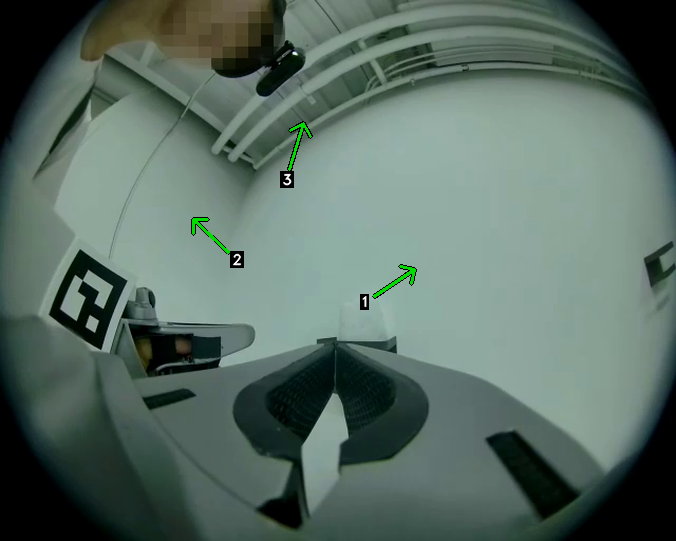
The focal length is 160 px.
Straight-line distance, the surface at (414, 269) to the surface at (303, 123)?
66 inches.
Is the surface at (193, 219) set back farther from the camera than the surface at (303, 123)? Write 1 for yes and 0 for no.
0
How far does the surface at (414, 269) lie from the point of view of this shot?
16 inches.
